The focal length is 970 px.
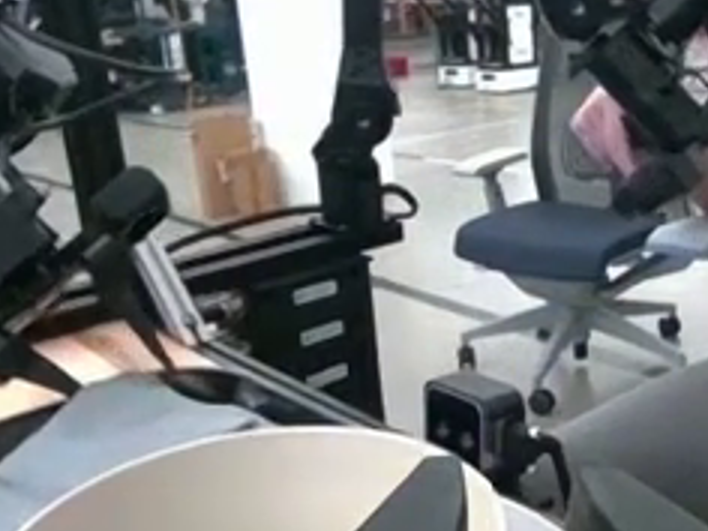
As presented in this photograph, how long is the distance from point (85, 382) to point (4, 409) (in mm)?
52

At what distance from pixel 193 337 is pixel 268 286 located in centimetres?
14.2

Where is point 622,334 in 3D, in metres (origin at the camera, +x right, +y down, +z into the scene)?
(0.638, 0.165, 2.256)

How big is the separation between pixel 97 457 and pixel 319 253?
14.65 inches

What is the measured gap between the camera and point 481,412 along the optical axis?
45.1 centimetres

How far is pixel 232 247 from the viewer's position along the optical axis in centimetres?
86.8

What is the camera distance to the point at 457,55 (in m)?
4.44

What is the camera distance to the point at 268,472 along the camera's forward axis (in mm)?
397

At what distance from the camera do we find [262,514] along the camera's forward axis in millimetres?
395

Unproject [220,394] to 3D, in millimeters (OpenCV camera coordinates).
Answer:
(-80, 79, 595)

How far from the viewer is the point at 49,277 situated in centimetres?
56.1

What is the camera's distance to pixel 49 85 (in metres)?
0.54

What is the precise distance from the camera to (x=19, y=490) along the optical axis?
49.6 centimetres

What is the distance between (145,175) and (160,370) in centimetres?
12.4

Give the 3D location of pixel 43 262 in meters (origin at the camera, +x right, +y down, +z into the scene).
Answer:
(-0.171, -0.001, 0.555)

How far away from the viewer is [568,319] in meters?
2.27
